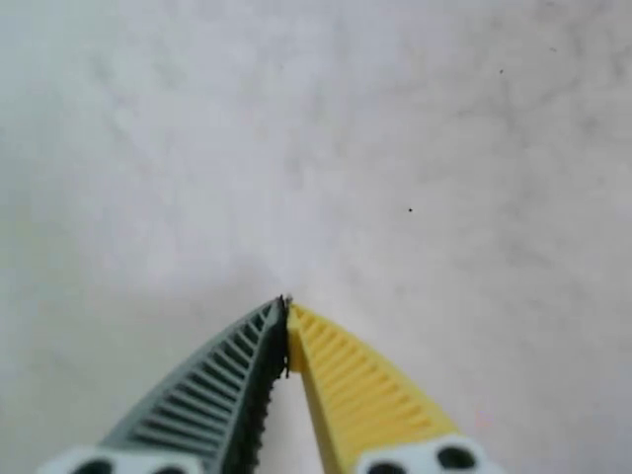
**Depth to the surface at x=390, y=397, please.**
9.2 cm

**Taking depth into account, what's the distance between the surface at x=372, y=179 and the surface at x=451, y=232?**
3.3 cm

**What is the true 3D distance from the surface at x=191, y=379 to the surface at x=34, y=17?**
17.6 cm

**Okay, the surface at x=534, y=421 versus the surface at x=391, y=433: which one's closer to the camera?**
the surface at x=391, y=433

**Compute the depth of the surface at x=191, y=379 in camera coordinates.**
9.6 cm

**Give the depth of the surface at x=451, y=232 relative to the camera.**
15.1 cm

